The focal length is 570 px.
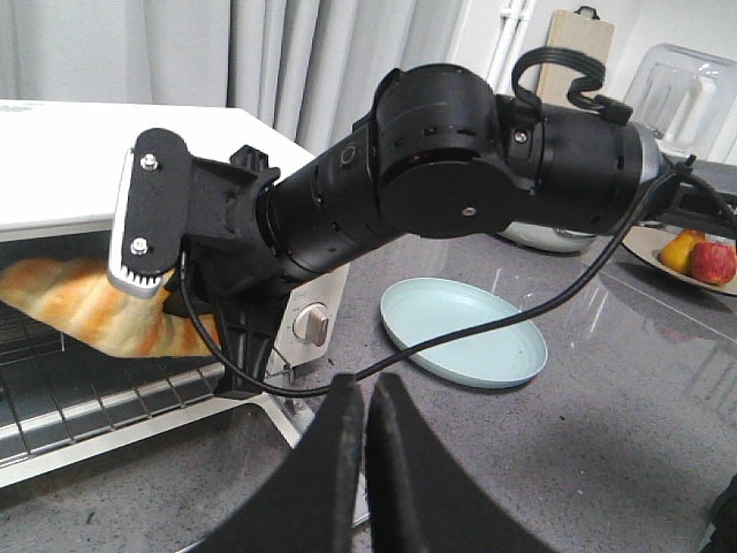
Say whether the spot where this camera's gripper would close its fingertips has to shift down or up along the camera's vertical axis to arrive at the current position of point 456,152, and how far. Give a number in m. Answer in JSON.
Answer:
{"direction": "up", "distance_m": 0.071}

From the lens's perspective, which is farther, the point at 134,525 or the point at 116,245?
the point at 134,525

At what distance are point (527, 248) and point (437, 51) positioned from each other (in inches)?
13.18

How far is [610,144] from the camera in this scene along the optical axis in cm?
23.8

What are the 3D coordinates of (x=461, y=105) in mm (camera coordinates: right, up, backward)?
(36, 58, -223)

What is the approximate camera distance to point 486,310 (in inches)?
27.44

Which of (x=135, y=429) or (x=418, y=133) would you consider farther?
(x=135, y=429)

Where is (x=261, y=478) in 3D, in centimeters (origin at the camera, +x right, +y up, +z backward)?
(-8.3, -17.4, -44.3)

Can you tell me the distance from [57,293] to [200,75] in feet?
1.194

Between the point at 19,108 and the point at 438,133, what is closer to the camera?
the point at 438,133

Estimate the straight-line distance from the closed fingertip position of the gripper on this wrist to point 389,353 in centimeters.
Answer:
48.4

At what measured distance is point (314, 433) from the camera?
87 millimetres

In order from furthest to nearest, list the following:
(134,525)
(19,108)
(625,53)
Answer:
(625,53), (19,108), (134,525)

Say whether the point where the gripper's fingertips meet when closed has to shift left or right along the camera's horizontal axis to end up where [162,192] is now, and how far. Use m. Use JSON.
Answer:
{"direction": "left", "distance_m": 0.093}

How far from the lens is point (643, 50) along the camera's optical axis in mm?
1151

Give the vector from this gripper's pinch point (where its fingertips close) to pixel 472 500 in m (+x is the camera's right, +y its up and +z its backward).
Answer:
(0.013, 0.002, 0.045)

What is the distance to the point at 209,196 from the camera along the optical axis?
0.896ft

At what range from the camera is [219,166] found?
278mm

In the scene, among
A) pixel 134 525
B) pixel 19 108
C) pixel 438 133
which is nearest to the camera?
pixel 438 133

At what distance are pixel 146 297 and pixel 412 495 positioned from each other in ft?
0.696

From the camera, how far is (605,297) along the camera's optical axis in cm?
80.0

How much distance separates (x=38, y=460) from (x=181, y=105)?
1.296ft

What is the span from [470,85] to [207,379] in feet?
1.186

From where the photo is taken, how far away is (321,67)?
0.738 m

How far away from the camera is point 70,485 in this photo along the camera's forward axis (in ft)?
1.355

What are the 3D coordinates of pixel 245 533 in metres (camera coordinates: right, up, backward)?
(-0.013, -0.031, -0.063)

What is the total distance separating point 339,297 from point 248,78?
0.327m
